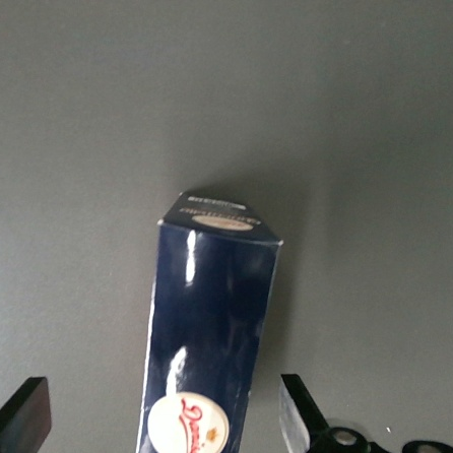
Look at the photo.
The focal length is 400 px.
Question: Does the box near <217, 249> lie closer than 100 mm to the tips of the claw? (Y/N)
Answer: Y

